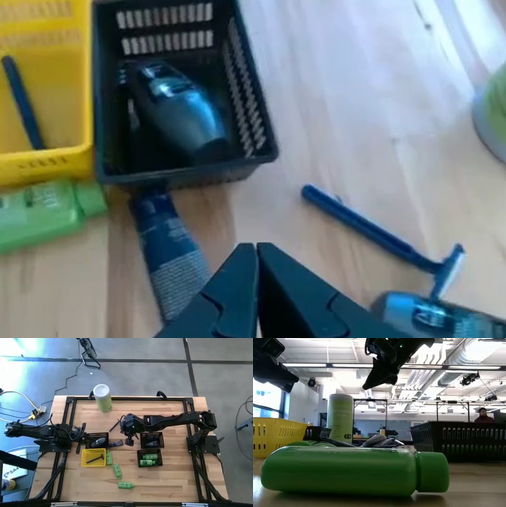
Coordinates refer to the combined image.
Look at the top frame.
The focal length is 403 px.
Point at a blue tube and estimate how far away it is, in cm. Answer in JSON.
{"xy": [169, 254], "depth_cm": 25.1}
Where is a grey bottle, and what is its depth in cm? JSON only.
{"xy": [181, 110], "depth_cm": 27.2}
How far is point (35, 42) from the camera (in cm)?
33.3
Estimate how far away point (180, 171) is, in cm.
24.2
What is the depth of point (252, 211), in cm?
28.9
